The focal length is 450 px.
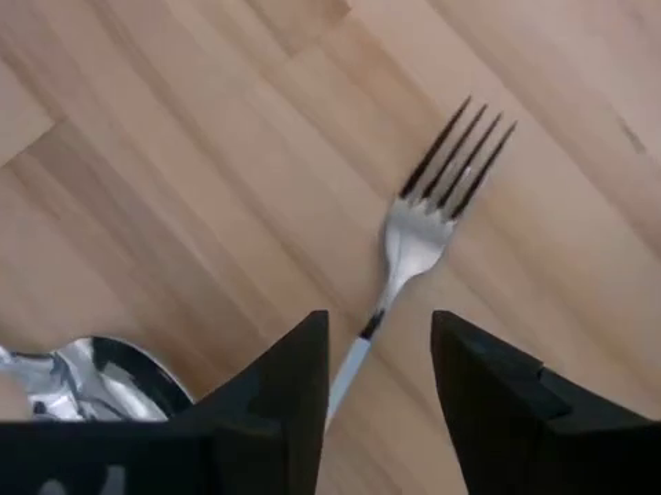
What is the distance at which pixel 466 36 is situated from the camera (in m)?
0.15

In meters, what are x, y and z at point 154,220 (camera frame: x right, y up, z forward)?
(-0.054, 0.008, 0.140)

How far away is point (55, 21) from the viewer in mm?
143

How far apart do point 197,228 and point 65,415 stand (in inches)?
2.49

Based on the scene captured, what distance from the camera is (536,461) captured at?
6.1 cm

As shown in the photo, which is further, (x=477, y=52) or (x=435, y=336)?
(x=477, y=52)

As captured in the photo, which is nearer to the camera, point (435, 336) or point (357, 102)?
point (435, 336)

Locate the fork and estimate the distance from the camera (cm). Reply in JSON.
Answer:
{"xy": [437, 206], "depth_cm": 14.5}

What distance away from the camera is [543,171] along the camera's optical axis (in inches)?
5.85

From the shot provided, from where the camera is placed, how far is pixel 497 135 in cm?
14.9

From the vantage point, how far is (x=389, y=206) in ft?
0.47

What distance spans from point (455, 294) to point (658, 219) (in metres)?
0.08

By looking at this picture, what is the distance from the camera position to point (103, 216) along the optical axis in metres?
0.14

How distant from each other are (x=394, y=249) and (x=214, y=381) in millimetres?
69

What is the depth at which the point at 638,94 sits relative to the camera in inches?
6.02

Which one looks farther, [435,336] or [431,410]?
[431,410]

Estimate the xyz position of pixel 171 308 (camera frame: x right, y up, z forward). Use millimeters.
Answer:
(-49, -19, 139)

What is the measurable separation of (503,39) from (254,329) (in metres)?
0.13
